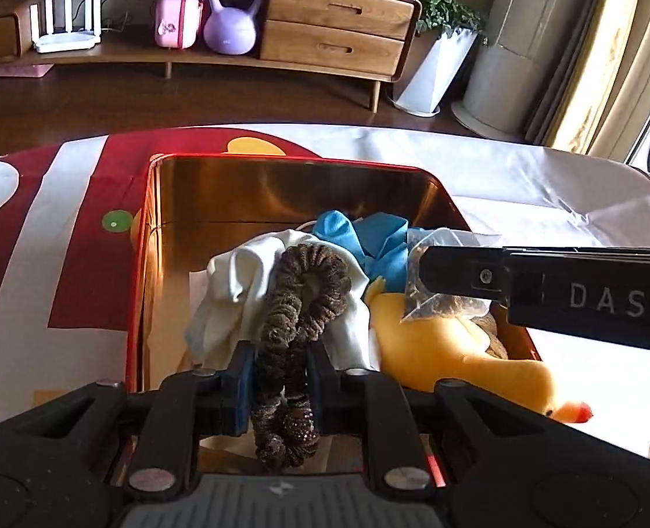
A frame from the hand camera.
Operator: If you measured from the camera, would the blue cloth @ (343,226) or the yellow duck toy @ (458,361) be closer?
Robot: The yellow duck toy
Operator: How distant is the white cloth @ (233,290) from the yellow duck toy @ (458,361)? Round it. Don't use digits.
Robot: Nine centimetres
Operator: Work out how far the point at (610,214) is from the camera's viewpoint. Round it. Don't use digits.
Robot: Forty-one centimetres
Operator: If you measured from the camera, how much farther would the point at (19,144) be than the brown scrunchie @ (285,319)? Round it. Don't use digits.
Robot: Eighty-seven centimetres
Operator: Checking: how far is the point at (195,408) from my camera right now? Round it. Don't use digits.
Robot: Eight centimetres
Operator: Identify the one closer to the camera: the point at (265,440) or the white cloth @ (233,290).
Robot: The point at (265,440)
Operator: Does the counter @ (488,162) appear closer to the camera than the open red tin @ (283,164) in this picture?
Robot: No
